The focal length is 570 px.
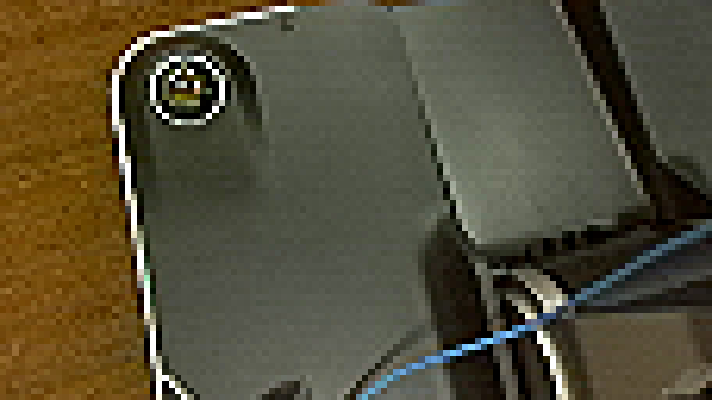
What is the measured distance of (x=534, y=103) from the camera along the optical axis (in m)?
0.505

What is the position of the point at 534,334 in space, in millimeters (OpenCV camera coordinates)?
(110, 82, 348)

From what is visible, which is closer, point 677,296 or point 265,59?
point 677,296

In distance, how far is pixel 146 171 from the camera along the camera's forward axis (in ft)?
1.394

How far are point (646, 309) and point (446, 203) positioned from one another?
0.172m

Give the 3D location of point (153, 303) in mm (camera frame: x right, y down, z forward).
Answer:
(-142, 72, 415)

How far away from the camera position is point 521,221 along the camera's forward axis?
470 mm

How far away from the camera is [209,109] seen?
43.0cm

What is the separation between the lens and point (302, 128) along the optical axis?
0.443m

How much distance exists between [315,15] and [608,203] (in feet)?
0.979

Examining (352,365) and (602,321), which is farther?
(352,365)

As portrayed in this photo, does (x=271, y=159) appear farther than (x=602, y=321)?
Yes

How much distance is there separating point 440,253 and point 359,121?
121 millimetres

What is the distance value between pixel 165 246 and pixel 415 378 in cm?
20.1

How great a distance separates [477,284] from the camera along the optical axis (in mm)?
421

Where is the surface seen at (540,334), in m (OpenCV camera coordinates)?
(0.112, 0.082, 0.344)

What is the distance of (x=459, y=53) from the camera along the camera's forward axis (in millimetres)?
517

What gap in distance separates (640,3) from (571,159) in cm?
16.6

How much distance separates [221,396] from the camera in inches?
15.92

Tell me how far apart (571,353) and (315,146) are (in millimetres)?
233

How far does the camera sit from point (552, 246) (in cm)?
46.4
